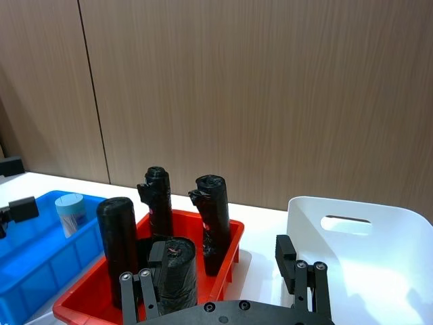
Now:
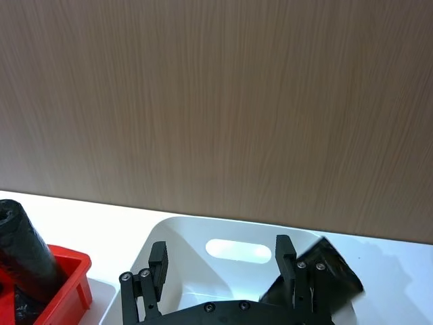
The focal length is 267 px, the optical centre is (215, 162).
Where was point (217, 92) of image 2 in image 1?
[321, 116]
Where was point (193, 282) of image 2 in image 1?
[308, 250]
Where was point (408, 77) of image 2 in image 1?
out of view
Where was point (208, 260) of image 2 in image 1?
[321, 232]
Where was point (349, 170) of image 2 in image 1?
[428, 175]
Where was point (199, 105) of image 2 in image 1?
[307, 125]
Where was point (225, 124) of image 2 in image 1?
[326, 139]
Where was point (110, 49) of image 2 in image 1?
[246, 87]
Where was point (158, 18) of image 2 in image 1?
[284, 67]
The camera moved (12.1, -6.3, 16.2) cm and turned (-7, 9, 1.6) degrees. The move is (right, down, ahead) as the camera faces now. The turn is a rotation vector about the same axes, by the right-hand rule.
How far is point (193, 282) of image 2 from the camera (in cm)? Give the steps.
Match in image 1: (308, 250)
Lens distortion: small
With the camera's turn undone = (308, 250) rotated by (7, -9, -1.6) degrees = (263, 210)
Parallax in y = 210 - 282 = -72 px
Pixels from centre = 210 - 162 = 48 px
Depth = (focal length * move down - pixels from centre * move ahead) / parallax = (267 * (-6.3) - 48 * 16.2) / (-72) = (-1682.1 - 777.6) / (-72) = -2459.7 / (-72) = 34.2 cm
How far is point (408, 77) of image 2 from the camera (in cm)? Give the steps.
Match in image 1: out of view, so can't triangulate
Estimated depth: about 32.4 cm
